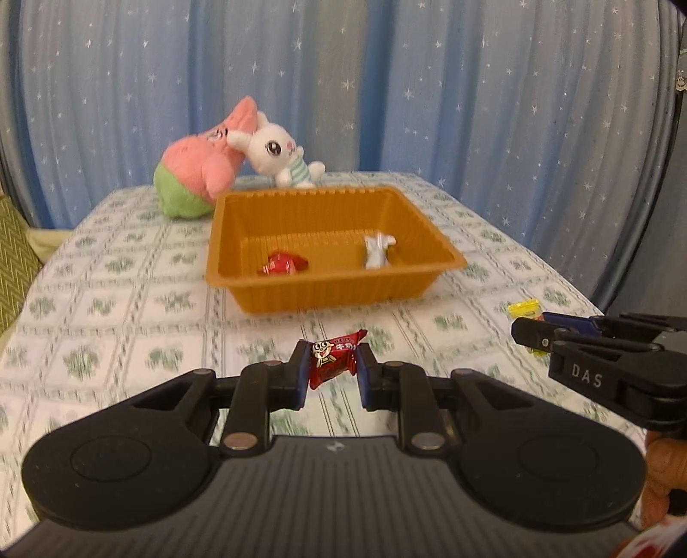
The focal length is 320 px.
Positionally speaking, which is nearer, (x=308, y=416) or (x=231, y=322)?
(x=308, y=416)

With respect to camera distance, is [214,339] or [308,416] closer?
[308,416]

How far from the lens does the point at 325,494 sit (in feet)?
0.151

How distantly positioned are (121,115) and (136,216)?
0.485 m

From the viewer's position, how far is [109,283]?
0.347 m

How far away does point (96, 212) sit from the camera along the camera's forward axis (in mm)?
527

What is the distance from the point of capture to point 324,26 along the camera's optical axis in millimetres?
598

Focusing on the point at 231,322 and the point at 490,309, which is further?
the point at 490,309

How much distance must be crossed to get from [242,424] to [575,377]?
0.501 feet

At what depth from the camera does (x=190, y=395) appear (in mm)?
78

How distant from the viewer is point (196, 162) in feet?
1.501

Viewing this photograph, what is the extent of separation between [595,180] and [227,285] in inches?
49.88

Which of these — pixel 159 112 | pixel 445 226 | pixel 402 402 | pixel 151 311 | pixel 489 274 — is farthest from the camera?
pixel 159 112

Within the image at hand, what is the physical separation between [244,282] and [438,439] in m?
0.241

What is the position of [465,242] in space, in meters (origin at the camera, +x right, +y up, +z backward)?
(0.216, 0.048, -0.500)

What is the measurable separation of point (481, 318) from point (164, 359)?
1.151 ft

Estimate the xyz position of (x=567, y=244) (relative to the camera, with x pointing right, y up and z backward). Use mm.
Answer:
(929, 109, -1030)

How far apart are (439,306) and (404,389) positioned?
0.984 ft

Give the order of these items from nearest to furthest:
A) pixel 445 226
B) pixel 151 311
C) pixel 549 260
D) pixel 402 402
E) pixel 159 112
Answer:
1. pixel 402 402
2. pixel 151 311
3. pixel 445 226
4. pixel 159 112
5. pixel 549 260

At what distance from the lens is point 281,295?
31.2cm

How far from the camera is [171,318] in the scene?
31.6 cm

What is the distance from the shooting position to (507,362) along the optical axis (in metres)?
0.292

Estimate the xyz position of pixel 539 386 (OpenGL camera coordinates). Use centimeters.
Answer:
(20.9, -11.7, -26.3)
